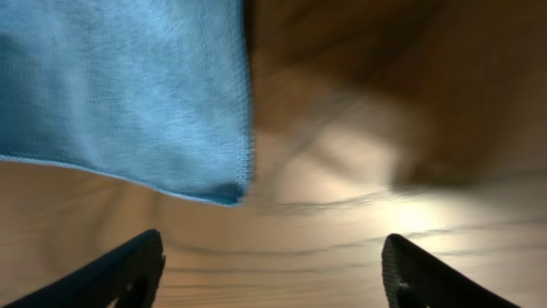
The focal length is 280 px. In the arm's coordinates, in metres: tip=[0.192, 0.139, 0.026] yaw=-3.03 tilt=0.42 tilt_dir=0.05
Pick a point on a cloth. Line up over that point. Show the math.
Cloth: pixel (126, 97)
Spot straight below the gripper: (306, 198)
Gap right in the image ≈ -0.100 m
Gap up in the image ≈ 0.038 m
Image right, in the arm's axes = (cos(yaw), sin(yaw)) = (cos(-3.03), sin(-3.03)) = (-0.994, -0.111)
Image up, in the arm's axes = (-sin(yaw), cos(yaw)) = (0.111, -0.994)
Move = gap right · image right + gap up · image up = -0.100 · (-0.994, -0.111) + 0.038 · (0.111, -0.994) = (0.104, -0.027) m
New position = tip + move = (0.192, 0.139) + (0.104, -0.027) = (0.296, 0.112) m
Distance to move = √(0.104² + (-0.027)²) = 0.107 m
Lined up to begin with (within 0.02 m)? 0.107 ≥ 0.02, so no
